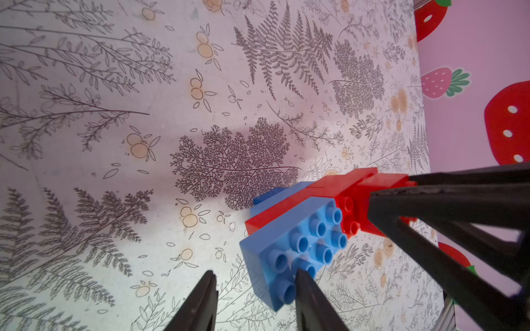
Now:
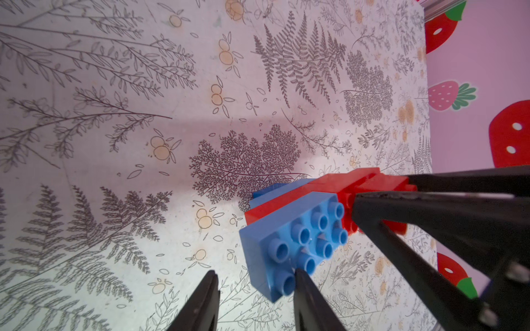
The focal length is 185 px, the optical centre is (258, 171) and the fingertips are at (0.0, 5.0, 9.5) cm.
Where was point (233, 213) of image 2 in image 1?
[219, 210]
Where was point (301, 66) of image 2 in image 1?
[286, 57]
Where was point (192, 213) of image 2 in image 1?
[176, 211]
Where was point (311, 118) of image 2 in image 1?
[299, 110]
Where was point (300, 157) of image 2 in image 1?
[289, 150]
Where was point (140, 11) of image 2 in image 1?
[110, 5]
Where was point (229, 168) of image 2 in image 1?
[213, 164]
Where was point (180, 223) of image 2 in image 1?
[163, 222]
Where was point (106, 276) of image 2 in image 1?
[84, 281]
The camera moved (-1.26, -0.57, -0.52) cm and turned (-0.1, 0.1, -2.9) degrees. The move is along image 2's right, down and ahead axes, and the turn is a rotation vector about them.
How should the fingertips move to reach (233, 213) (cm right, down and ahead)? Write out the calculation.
Match in image 1: (219, 210)
Lens distortion: small
With the camera's turn undone = (219, 210) rotated by (0.1, -0.1, 2.9) degrees = (217, 208)
Parallax in x = 217 - 233 = -16 px
Pixels from centre = 217 - 258 = -41 px
Depth = (focal length × move right - pixels from centre × move ahead) / parallax = (185 × (-1.26) - (-41) × (-0.52)) / (-16) = (-233.1 - 21.32) / (-16) = -254.42 / (-16) = 15.9 cm
Right of the camera ≈ -2.1 cm
Down from the camera ≈ 3.3 cm
From the fingertips = (right, down, depth) - fingertips = (-2.1, 3.3, 15.9) - (0.0, 5.0, 9.5) = (-2.1, -1.7, 6.4) cm
Between the fingers? no
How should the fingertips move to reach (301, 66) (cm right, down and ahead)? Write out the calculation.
Match in image 1: (286, 57)
Lens distortion: small
With the camera's turn undone = (286, 57) rotated by (0.1, -0.1, 2.9) degrees = (291, 58)
Parallax in x = 291 - 301 = -10 px
Pixels from centre = 291 - 258 = 33 px
Depth = (focal length × move right - pixels from centre × move ahead) / parallax = (185 × (-1.26) - 33 × (-0.52)) / (-10) = (-233.1 - (-17.16)) / (-10) = -215.94 / (-10) = 21.6 cm
Right of the camera ≈ 5.1 cm
Down from the camera ≈ -11.5 cm
From the fingertips = (right, down, depth) - fingertips = (5.1, -11.5, 21.6) - (0.0, 5.0, 9.5) = (5.1, -16.5, 12.1) cm
Between the fingers? no
